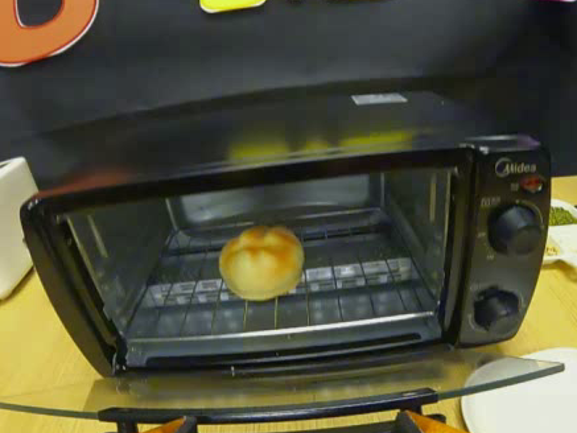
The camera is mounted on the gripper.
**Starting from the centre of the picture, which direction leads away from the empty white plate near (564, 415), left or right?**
Left

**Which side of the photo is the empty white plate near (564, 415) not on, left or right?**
Left

